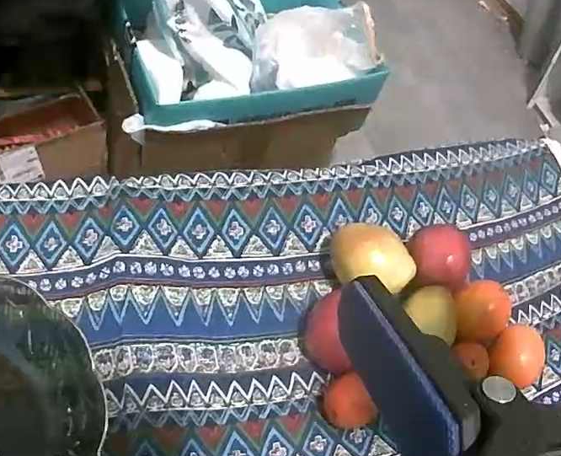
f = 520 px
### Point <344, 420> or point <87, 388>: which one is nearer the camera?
Point <87, 388>

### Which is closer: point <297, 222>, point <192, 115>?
Point <297, 222>

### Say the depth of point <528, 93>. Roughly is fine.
Roughly 1454 millimeters

